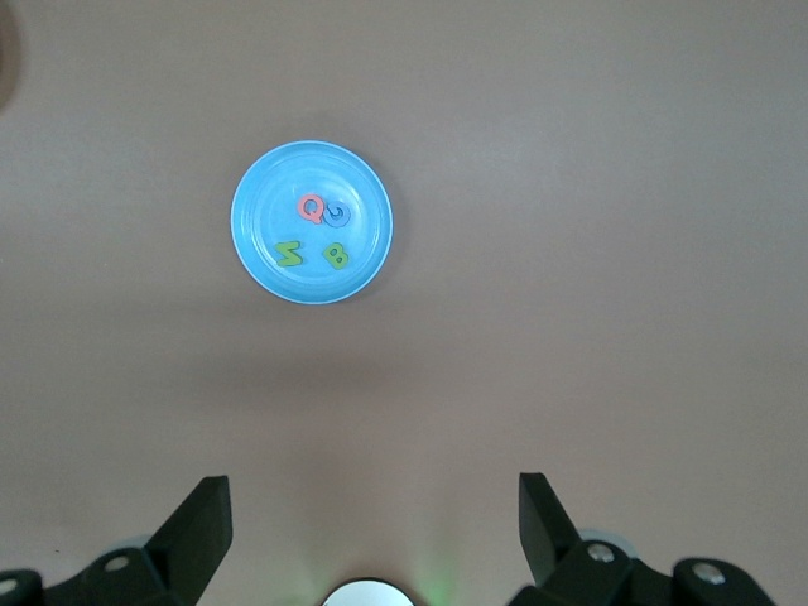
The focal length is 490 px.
the blue plate - width:
8 inches
